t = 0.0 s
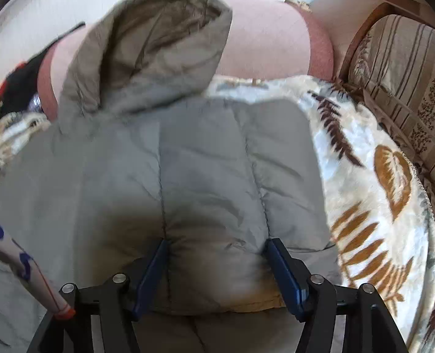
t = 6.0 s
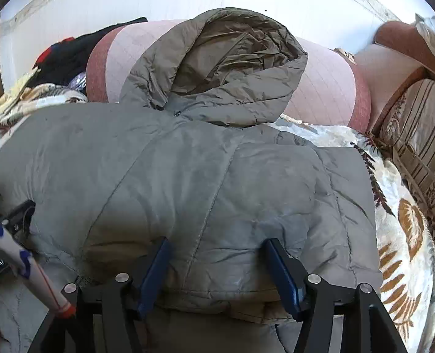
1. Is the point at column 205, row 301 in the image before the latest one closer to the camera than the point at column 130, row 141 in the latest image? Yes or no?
Yes.
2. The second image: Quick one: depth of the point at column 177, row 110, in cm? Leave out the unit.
27.2
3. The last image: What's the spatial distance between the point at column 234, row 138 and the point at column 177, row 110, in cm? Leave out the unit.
14.9
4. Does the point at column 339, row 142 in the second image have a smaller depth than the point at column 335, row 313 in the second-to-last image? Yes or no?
No.
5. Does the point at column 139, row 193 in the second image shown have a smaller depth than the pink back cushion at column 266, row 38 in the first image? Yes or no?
Yes.
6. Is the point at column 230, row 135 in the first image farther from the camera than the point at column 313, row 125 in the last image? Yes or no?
No.
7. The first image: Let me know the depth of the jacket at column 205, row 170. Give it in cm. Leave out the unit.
13.0
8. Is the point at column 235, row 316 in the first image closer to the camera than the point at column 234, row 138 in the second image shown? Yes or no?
Yes.
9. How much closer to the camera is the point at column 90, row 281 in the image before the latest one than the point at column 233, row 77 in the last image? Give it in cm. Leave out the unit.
23.4
